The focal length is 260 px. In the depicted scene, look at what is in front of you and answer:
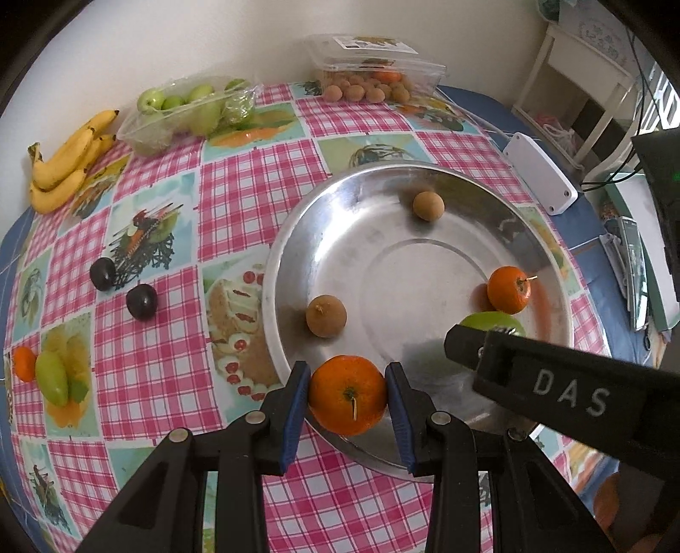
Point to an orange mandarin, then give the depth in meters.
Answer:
(347, 400), 0.104 meters

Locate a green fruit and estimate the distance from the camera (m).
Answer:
[493,320], 0.141 m

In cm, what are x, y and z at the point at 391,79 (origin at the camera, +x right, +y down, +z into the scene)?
(6.5, -30.4, 26.3)

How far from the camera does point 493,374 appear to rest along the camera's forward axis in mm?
61

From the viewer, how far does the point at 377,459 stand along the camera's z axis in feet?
0.377

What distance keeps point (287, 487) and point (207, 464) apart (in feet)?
0.309

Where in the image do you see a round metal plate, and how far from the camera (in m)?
[425, 277], 0.193 m

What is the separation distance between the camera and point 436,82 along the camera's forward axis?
25.7 cm

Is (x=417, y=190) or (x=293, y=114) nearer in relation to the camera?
(x=417, y=190)

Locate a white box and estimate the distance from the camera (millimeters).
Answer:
(540, 172), 234 millimeters

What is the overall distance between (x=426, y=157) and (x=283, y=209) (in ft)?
0.551

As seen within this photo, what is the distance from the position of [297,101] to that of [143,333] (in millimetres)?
341

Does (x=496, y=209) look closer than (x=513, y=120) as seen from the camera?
Yes

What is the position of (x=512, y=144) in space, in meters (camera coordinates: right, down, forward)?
(0.230, -0.211, 0.256)

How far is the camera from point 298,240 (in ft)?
0.545

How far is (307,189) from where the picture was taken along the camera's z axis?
0.216 meters

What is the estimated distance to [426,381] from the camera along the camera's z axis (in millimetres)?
164

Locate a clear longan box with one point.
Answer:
[370,81]

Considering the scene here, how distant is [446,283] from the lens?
0.192 metres

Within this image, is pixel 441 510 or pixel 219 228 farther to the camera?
pixel 219 228

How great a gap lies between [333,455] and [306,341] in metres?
0.075

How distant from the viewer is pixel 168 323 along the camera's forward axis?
0.164 meters
